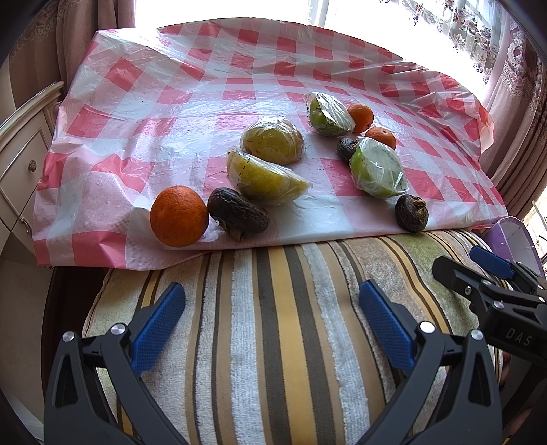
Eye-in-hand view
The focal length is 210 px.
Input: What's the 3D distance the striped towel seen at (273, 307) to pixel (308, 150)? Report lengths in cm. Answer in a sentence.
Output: Taking depth into account, the striped towel seen at (273, 307) and pixel (308, 150) are 17.4 centimeters apart.
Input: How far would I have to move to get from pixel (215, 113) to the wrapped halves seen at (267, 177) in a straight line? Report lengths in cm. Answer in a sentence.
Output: The distance separating pixel (215, 113) and the wrapped halves seen at (267, 177) is roughly 19.6 centimeters.
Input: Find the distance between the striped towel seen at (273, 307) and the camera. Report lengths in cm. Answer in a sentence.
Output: The z-distance from the camera to the striped towel seen at (273, 307) is 10.3 centimeters.
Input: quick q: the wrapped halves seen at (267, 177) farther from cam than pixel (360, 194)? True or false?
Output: False.
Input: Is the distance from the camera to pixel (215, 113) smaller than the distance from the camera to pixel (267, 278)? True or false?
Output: False.
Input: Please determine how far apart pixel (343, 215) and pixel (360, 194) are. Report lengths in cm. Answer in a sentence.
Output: Pixel (343, 215) and pixel (360, 194) sit about 3.8 centimeters from each other.
